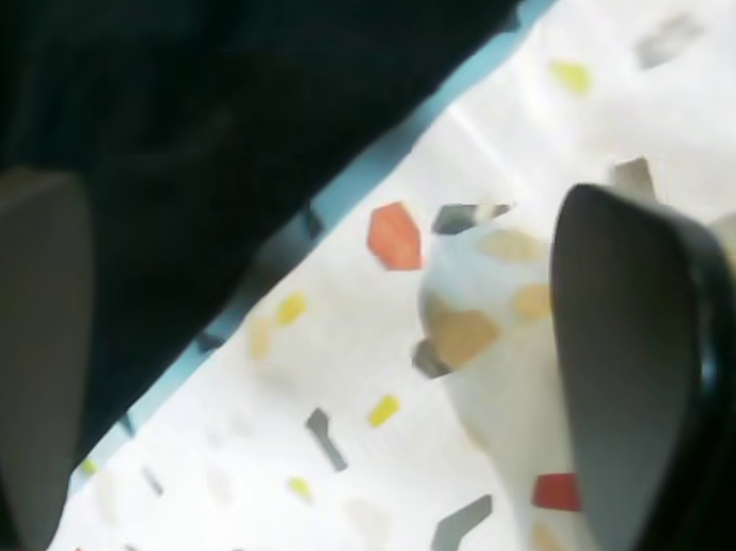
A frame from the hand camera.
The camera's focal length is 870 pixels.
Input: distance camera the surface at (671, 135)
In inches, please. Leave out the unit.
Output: 5.7
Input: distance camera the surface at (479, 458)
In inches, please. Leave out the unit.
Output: 6.9
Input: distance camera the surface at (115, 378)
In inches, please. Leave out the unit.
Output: 8.4
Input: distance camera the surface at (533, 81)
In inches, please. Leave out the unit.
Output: 6.1
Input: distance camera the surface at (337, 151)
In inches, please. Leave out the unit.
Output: 6.5
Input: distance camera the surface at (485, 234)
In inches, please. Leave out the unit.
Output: 6.5
